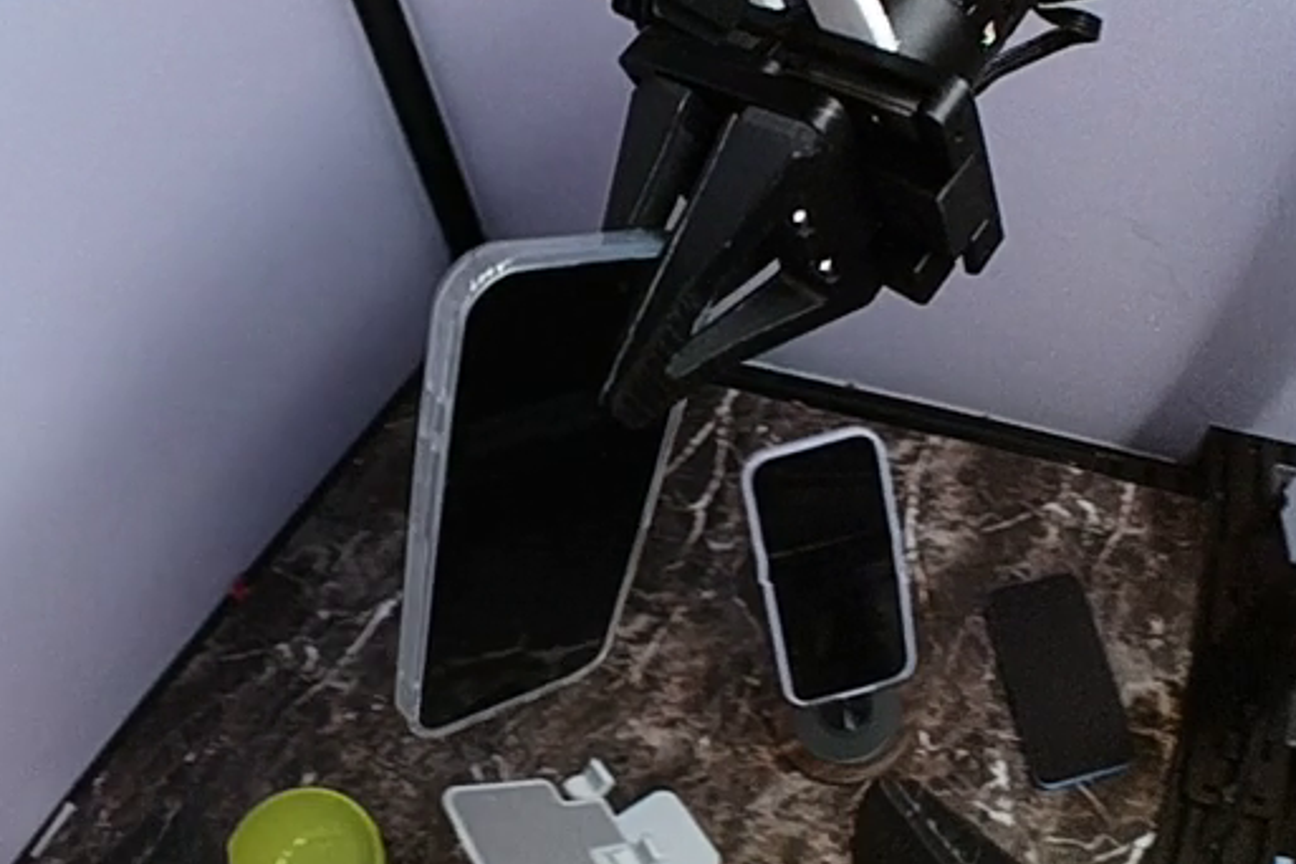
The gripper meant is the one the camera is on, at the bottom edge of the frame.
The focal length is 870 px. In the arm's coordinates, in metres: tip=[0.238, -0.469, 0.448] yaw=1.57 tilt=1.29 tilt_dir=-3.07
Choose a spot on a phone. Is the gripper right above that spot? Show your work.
Phone: at (526, 496)
Where the gripper would land: below the image
Offset right in the image ≈ -0.019 m
Offset up in the image ≈ 0.109 m
Image right, in the arm's axes = (cos(yaw), sin(yaw)) = (cos(1.57), sin(1.57)) = (0.001, 1.000)
Image up, in the arm's axes = (-sin(yaw), cos(yaw)) = (-1.000, 0.001)
Move = offset right · image right + offset up · image up = -0.019 · (0.001, 1.000) + 0.109 · (-1.000, 0.001) = (-0.109, -0.019) m
New position = tip + move = (0.238, -0.469) + (-0.109, -0.019) = (0.129, -0.488) m
Distance to move = √((-0.109)² + (-0.019)²) = 0.111 m
Lined up (within 0.02 m)? 0.111 ≥ 0.02, so no
